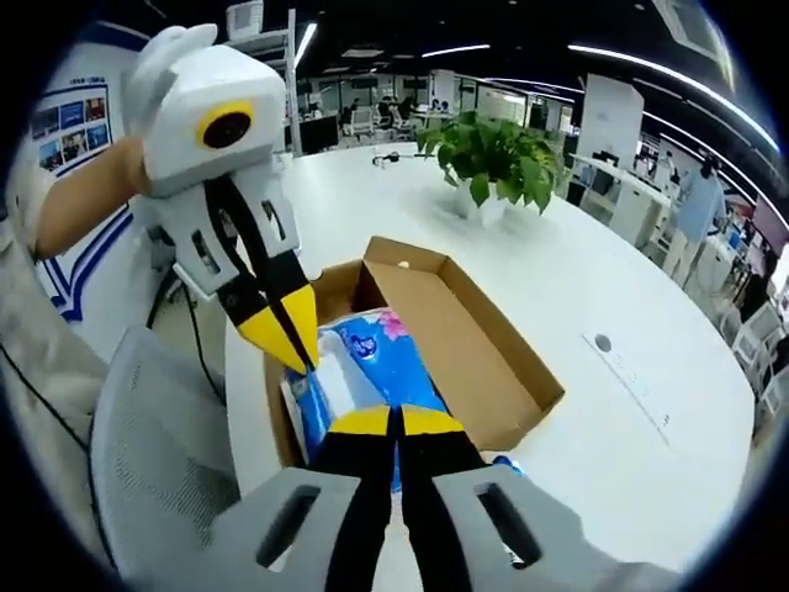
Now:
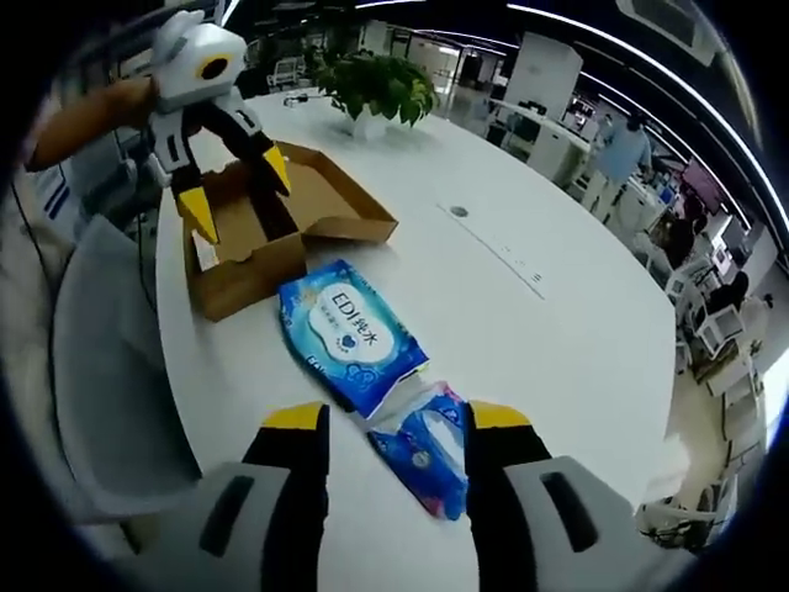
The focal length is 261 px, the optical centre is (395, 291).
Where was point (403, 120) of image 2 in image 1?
[526, 203]
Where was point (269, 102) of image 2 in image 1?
[355, 159]
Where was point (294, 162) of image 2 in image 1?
[415, 269]
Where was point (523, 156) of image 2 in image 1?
[603, 213]
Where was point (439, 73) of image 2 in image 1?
hidden
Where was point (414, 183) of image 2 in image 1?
[554, 300]
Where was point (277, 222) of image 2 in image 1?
hidden
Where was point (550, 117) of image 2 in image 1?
[624, 168]
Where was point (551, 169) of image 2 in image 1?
[634, 230]
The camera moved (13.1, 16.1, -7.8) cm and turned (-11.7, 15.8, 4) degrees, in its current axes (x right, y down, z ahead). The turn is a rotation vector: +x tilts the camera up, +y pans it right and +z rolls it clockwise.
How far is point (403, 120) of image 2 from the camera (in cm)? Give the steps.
Same point in image 1: (526, 203)
Lens distortion: too large to triangulate
Depth by eye ≈ 68.3 cm
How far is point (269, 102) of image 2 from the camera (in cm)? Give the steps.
Same point in image 1: (355, 159)
Lens distortion: too large to triangulate
Depth by eye ≈ 104.2 cm
